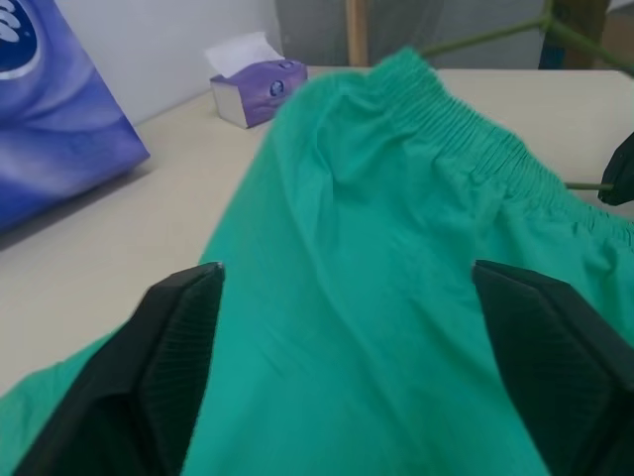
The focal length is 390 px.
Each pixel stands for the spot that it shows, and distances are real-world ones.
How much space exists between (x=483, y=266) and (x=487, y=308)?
11 mm

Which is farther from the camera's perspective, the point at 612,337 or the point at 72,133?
the point at 72,133

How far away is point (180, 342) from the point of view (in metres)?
0.071

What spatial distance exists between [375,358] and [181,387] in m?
0.120

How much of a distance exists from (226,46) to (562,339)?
0.561 m

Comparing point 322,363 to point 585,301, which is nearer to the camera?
point 585,301

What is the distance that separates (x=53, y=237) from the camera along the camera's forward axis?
351 mm

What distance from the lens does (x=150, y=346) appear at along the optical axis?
6.3cm

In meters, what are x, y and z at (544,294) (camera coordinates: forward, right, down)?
(0.074, 0.044, 0.010)

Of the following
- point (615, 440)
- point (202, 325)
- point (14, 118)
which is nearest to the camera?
point (615, 440)

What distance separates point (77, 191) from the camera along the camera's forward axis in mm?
394

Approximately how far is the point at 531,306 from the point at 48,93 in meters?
0.447

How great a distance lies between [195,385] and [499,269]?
0.072m

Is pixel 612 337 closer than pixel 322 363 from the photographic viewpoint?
Yes

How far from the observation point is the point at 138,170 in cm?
44.9

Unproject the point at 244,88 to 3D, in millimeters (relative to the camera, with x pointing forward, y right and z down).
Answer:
(498, -94, -198)

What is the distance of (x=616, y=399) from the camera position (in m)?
0.058

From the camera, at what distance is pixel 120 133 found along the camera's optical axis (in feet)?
1.362

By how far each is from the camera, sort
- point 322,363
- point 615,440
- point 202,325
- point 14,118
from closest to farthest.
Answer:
point 615,440, point 202,325, point 322,363, point 14,118

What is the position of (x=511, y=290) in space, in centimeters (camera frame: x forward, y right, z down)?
(8.3, 4.2, 1.0)

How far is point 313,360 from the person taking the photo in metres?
0.179

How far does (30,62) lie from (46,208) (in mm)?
136

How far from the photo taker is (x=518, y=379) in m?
0.079
